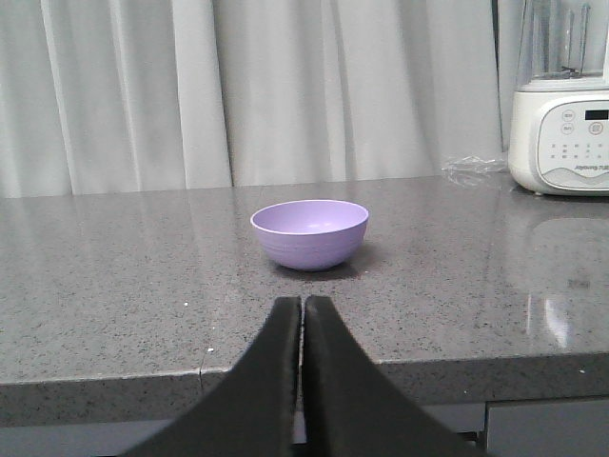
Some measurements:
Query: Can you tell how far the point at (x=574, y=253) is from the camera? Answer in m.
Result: 0.539m
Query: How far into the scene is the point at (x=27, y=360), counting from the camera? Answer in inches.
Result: 15.3in
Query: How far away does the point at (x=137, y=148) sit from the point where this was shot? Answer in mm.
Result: 952mm
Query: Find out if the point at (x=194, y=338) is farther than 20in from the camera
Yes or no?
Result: no
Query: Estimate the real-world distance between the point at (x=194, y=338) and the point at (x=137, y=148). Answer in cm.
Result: 64.3cm
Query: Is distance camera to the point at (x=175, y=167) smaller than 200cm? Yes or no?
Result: yes
